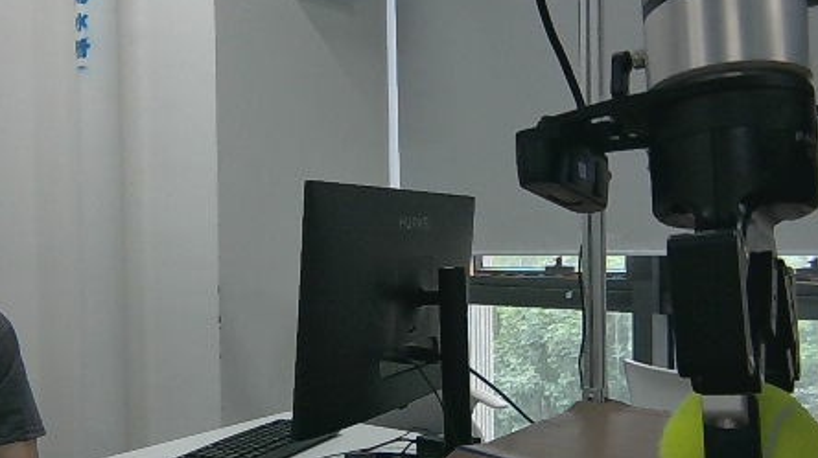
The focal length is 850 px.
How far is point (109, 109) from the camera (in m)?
2.511
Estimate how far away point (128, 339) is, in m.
2.602
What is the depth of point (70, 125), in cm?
257.5
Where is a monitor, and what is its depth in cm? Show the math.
Position in the image: (384, 251)
Opposite edges: (383, 413), (394, 191)
Apparent span = sqrt((394 - 383)^2 + (413 - 191)^2) = 222 px
Actual span ≈ 31.4 cm
Distance from the camera = focal length * actual span / apparent span = 850 * 31.4 / 222 = 120.2 cm
